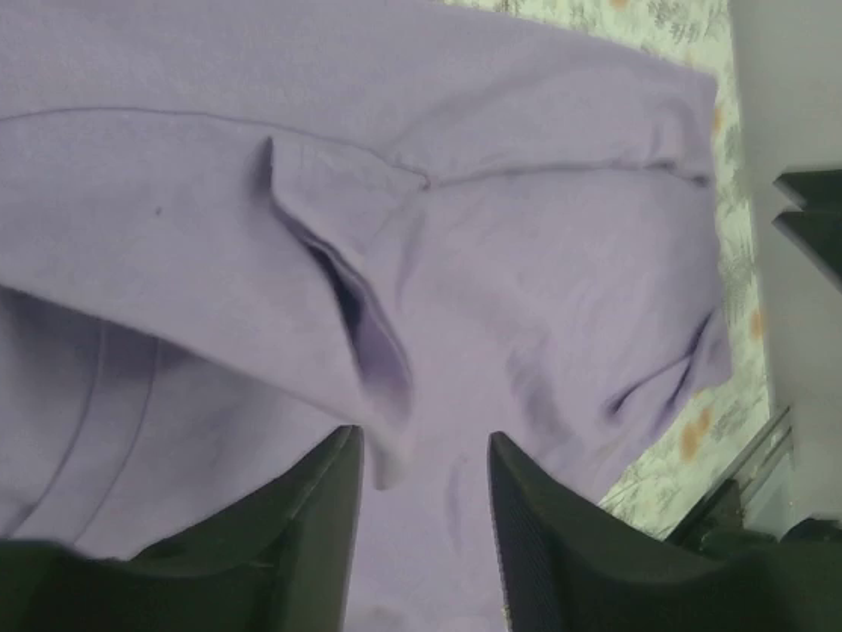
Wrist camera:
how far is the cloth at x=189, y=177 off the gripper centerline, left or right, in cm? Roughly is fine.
I'd say 10 centimeters left.
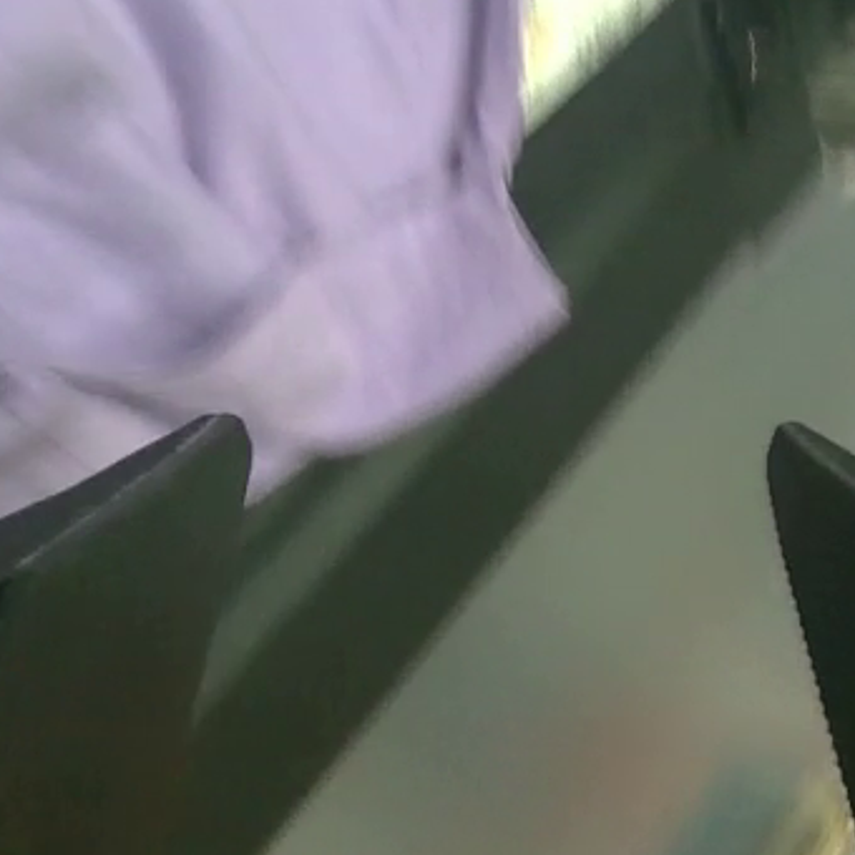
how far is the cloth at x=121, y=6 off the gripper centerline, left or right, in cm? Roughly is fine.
I'd say 9 centimeters left.
